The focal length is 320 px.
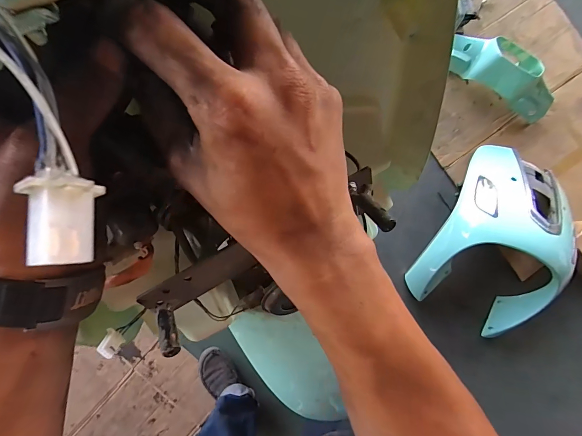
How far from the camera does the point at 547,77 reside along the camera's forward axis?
1.228 metres

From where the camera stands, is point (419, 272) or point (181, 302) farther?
point (419, 272)

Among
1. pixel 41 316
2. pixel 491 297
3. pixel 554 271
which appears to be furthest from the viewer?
pixel 491 297

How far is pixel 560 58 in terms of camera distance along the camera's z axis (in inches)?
47.02

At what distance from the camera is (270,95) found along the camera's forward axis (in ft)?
0.393

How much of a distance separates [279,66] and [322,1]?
17.5 cm

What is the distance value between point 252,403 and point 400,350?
934 millimetres

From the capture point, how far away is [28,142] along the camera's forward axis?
5.22 inches

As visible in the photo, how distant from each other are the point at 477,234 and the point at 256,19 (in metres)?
1.084

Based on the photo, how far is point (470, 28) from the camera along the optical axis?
1140mm

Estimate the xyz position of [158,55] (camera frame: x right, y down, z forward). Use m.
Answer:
(-0.047, -0.058, 0.115)

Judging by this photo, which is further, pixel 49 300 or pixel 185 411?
pixel 185 411

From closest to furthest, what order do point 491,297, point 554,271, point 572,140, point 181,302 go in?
point 181,302, point 554,271, point 491,297, point 572,140

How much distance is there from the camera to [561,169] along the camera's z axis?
1243mm

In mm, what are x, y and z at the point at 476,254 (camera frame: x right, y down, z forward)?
(644, 125, 1115)

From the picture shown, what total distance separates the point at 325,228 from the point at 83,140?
122 mm

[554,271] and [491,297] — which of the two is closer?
[554,271]

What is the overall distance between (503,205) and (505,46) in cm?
58.5

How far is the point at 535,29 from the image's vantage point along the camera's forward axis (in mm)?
1218

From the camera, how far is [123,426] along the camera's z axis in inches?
39.72

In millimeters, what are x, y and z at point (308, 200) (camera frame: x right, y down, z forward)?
(8, -8, 144)

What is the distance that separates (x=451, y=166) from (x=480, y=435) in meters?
1.151

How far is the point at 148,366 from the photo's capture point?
1.035 meters
